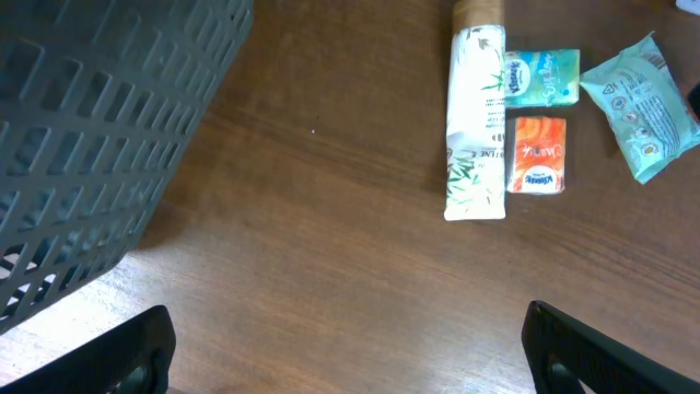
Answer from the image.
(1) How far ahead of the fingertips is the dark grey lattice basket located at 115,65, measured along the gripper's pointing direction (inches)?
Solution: 5.5
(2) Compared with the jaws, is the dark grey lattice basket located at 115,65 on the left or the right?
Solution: left
